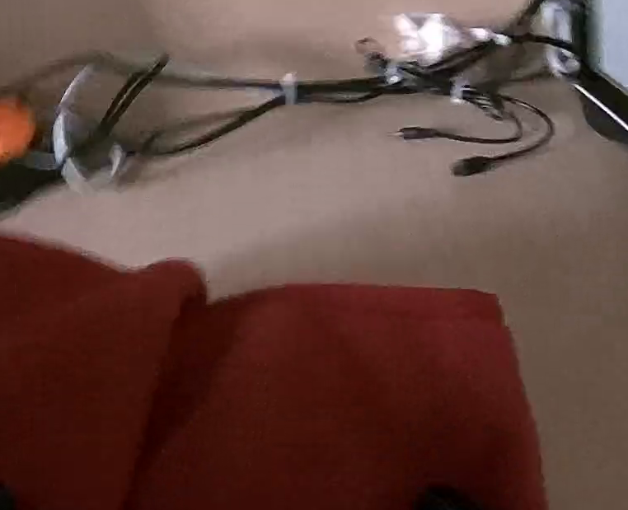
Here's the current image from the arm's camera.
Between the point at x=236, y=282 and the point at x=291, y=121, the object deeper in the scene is the point at x=291, y=121.
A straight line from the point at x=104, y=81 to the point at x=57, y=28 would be 2.2 inches long.
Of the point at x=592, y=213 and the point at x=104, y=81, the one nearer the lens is the point at x=592, y=213.
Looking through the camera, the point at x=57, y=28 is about 16.3 inches away.
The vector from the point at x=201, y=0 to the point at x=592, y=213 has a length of 11.8 inches.
